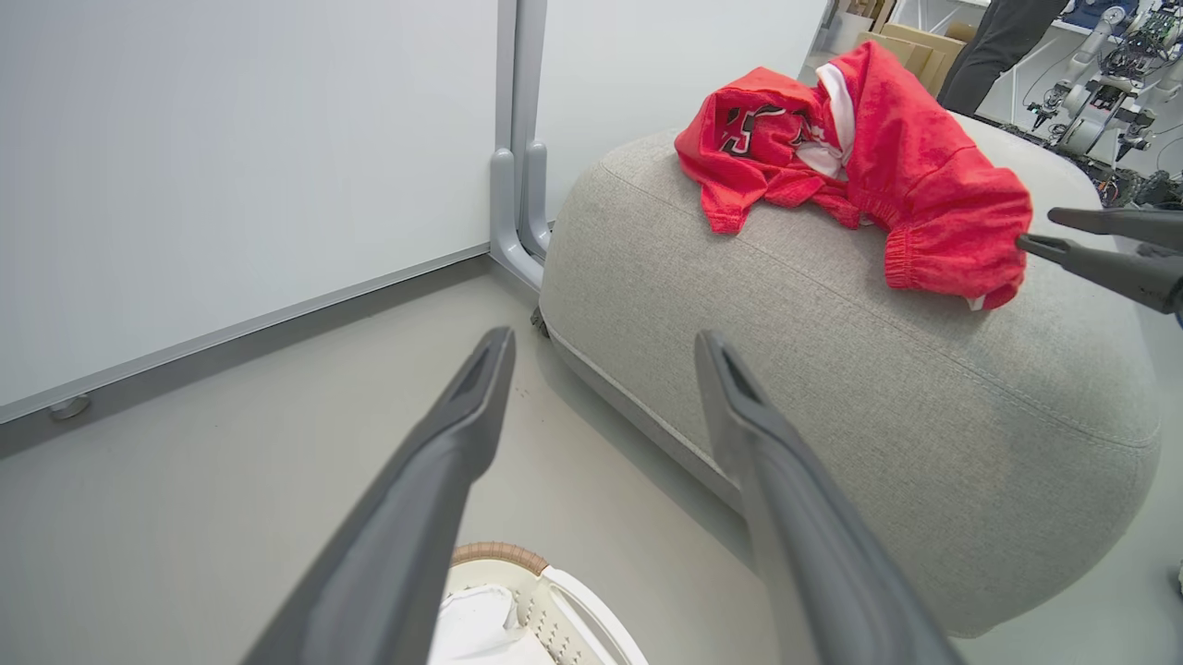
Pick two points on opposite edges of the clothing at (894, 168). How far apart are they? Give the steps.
True span ≈ 23.8 cm
Opposite edges: (702, 108), (1032, 211)
Span in the image = √((1032 - 702)² + (211 - 108)²) = 346 px
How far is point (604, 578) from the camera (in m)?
0.465
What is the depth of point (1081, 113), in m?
1.943
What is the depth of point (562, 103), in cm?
72.7
